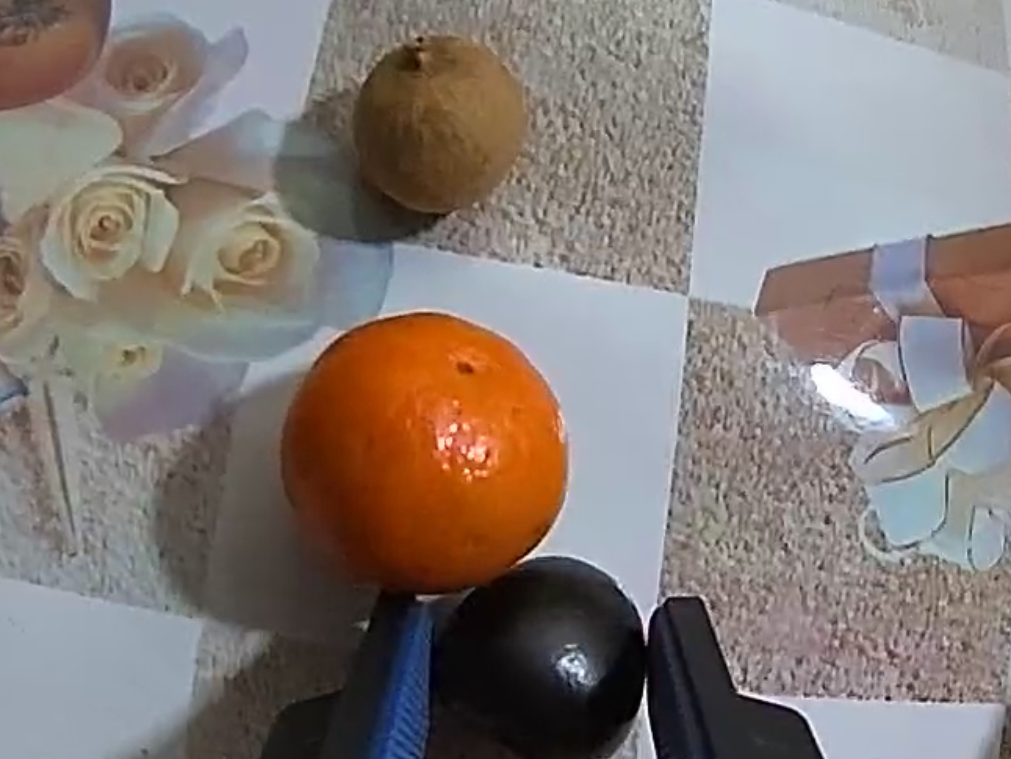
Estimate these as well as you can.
Out of the kiwi and the orange located at (420, 456), which is larger in reality?
=> The orange.
Should the orange located at (420, 456) go down or up in the frame in order to reach the kiwi?
=> Up.
